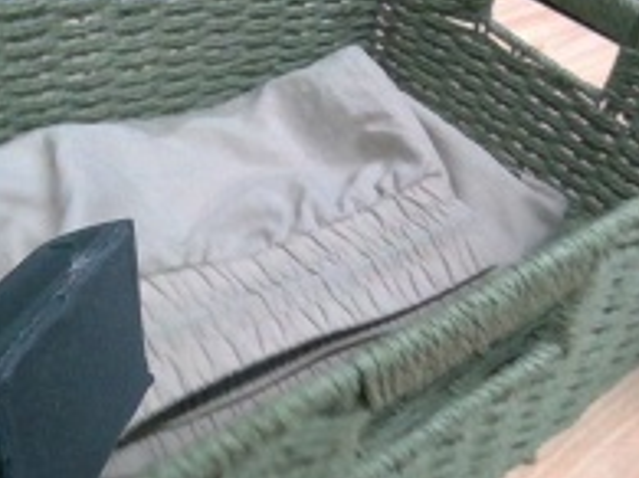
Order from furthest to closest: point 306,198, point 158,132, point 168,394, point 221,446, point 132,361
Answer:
1. point 158,132
2. point 306,198
3. point 168,394
4. point 221,446
5. point 132,361

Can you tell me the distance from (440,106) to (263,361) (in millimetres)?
237

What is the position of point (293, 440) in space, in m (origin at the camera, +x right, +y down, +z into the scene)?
(-0.005, 0.040, 0.142)

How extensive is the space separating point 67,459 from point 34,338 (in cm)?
1.6

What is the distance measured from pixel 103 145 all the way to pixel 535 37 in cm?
35.5

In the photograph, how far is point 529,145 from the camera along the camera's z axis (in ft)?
1.25

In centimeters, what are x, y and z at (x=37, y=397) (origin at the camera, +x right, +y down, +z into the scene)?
(-2.8, 1.6, 7.1)

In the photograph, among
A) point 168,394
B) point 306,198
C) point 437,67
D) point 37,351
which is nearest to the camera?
point 37,351

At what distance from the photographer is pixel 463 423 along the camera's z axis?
20.2 cm

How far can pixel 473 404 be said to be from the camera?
0.653 feet

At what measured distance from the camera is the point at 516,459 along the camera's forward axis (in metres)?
0.26

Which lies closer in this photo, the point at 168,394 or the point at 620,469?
the point at 168,394

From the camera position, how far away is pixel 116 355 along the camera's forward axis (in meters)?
0.09

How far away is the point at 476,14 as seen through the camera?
38.1cm

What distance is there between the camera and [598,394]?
28.1 centimetres

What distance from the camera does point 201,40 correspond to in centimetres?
38.1

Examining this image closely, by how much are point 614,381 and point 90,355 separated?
255 millimetres

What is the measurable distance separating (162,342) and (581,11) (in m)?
0.24

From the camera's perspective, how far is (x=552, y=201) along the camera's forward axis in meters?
0.34

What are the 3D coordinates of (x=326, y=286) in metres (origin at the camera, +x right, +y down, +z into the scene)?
(0.003, 0.018, 0.268)

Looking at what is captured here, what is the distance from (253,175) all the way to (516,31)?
0.30 m

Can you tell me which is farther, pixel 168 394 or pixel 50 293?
pixel 168 394
